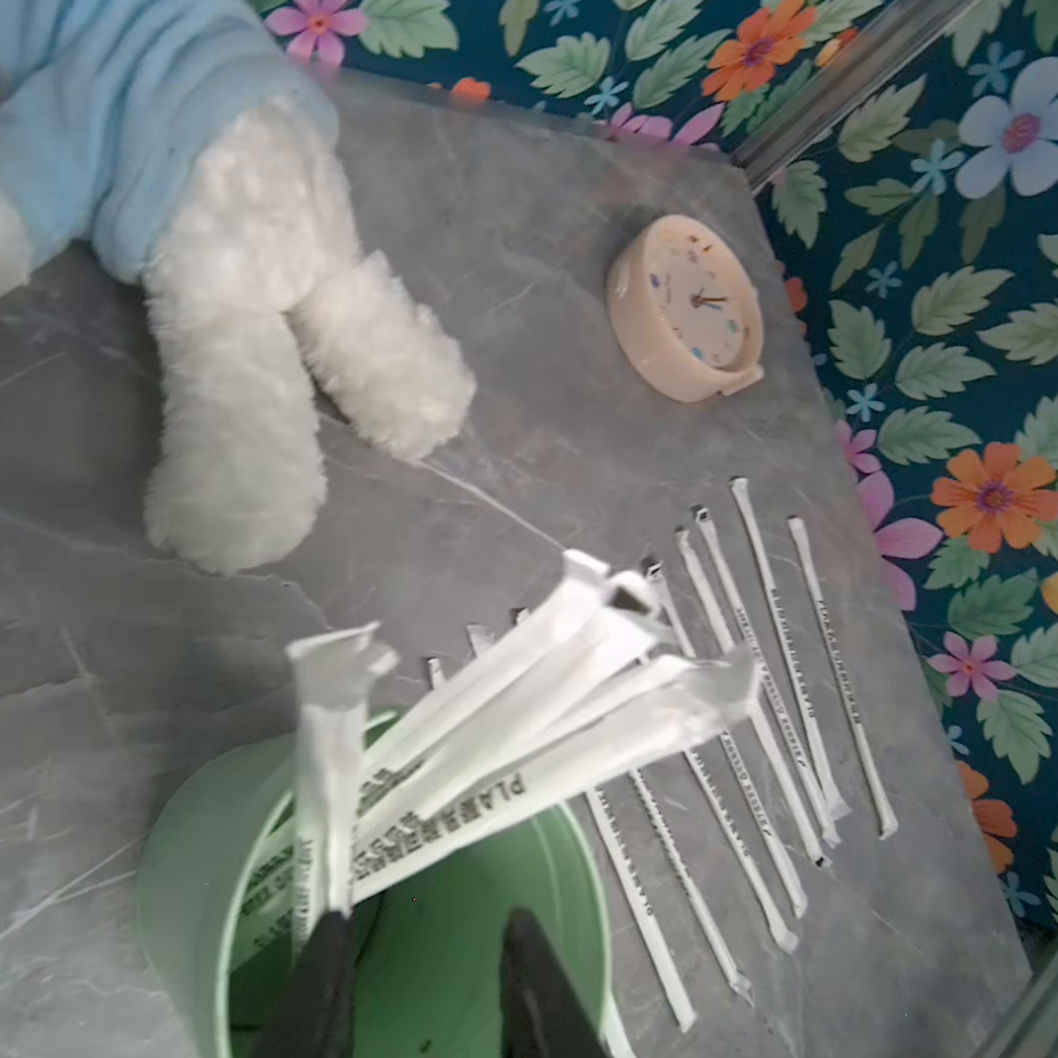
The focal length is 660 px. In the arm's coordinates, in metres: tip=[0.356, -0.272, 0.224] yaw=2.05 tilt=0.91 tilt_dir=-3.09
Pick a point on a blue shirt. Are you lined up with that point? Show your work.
Blue shirt: pixel (134, 58)
Spot straight below the gripper: (193, 857)
Error right in the image ~ -0.064 m
Error up in the image ~ 0.254 m
Image right, in the arm's axes = (cos(yaw), sin(yaw)) = (cos(2.05), sin(2.05)) = (-0.461, 0.887)
Image up, in the arm's axes = (-sin(yaw), cos(yaw)) = (-0.887, -0.461)
Move = error right * image right + error up * image up = -0.064 * (-0.461, 0.887) + 0.254 * (-0.887, -0.461) = (-0.196, -0.174) m
New position = tip + move = (0.356, -0.272) + (-0.196, -0.174) = (0.160, -0.446) m
Length of the move = sqrt((-0.196)**2 + (-0.174)**2) = 0.262 m
Lined up (within 0.02 m)? 0.262 >= 0.02, so no
